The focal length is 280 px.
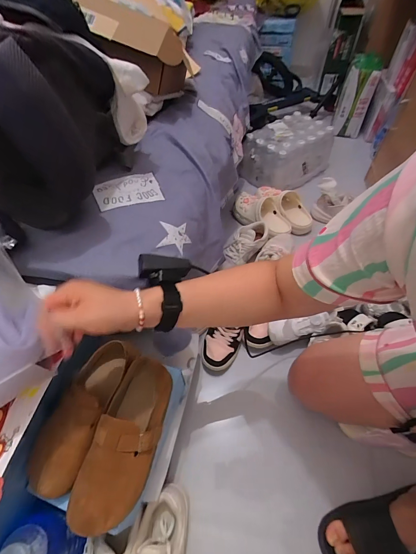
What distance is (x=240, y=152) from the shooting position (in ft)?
3.263

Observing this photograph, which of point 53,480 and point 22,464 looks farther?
point 22,464

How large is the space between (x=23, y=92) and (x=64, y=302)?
24.4 cm

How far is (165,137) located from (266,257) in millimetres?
461

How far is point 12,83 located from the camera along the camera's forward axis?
314mm

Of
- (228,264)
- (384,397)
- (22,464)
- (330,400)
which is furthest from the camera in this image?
(228,264)

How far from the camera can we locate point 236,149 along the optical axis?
3.189ft

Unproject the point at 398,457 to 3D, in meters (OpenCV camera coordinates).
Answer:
(0.423, 0.402, 0.631)

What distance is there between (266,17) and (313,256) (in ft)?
6.621

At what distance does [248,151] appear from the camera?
1.210m

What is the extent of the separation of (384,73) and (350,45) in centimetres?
53.4

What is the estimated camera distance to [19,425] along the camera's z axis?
0.376 metres

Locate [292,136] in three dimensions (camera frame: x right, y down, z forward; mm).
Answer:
(347, -574, 1159)

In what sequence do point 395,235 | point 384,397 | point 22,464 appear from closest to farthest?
point 395,235 → point 22,464 → point 384,397

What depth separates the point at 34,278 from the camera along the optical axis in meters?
0.510

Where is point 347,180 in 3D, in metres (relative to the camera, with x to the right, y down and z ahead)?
(0.695, -0.481, 1.416)

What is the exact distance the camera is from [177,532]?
1.747 ft

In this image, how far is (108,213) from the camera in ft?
1.735

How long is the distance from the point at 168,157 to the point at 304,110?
1.434 metres

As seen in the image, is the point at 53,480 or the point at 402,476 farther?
the point at 402,476

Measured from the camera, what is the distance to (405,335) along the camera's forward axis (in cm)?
56.1

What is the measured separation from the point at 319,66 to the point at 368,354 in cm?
225.2

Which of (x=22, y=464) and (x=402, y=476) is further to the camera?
(x=402, y=476)
